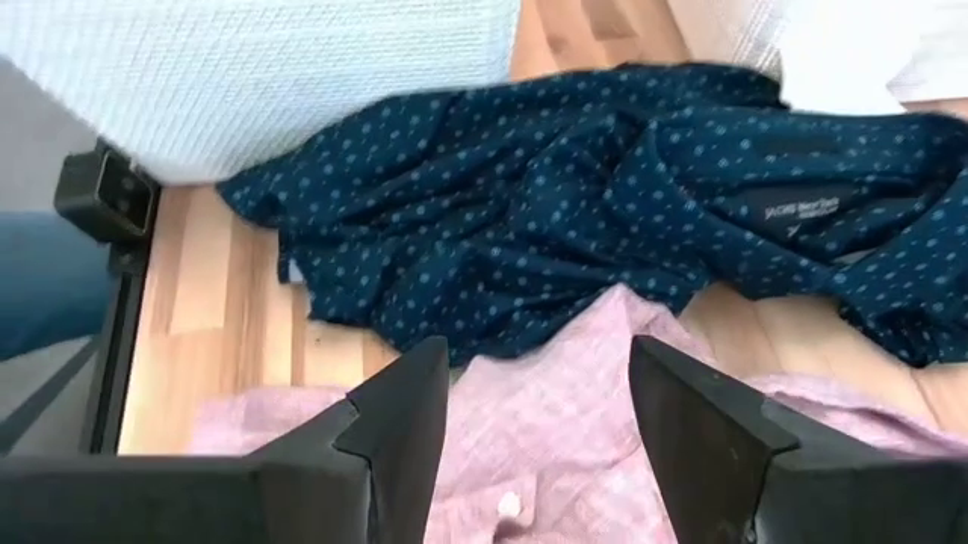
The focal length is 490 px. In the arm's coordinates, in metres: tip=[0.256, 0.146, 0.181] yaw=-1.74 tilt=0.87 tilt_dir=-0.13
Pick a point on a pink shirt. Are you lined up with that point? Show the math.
Pink shirt: at (546, 481)
Spot straight below the gripper: (526, 442)
Gap right in the picture ≈ 0.008 m
Gap up in the picture ≈ -0.015 m
Picture right, in the arm's axes = (cos(yaw), sin(yaw)) = (cos(-1.74), sin(-1.74)) = (-0.168, -0.986)
Picture up, in the arm's axes = (-sin(yaw), cos(yaw)) = (0.986, -0.168)
Move = gap right * picture right + gap up * picture up = 0.008 * (-0.168, -0.986) + (-0.015) * (0.986, -0.168) = (-0.016, -0.005) m
New position = tip + move = (0.256, 0.146) + (-0.016, -0.005) = (0.240, 0.141) m
Distance to move = sqrt((-0.016)^2 + (-0.005)^2) = 0.017 m
Lined up (within 0.02 m)? 0.017 < 0.02, so yes
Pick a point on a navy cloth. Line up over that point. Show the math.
Navy cloth: at (478, 203)
Spot straight below the gripper: (526, 442)
Gap right in the picture ≈ -0.024 m
Gap up in the picture ≈ 0.155 m
Picture right, in the arm's axes = (cos(yaw), sin(yaw)) = (cos(-1.74), sin(-1.74)) = (-0.168, -0.986)
Picture up, in the arm's axes = (-sin(yaw), cos(yaw)) = (0.986, -0.168)
Move = gap right * picture right + gap up * picture up = -0.024 * (-0.168, -0.986) + 0.155 * (0.986, -0.168) = (0.157, -0.002) m
New position = tip + move = (0.256, 0.146) + (0.157, -0.002) = (0.413, 0.144) m
Distance to move = sqrt(0.157^2 + (-0.002)^2) = 0.157 m
Lined up already (within 0.02 m)? 0.157 >= 0.02, so no
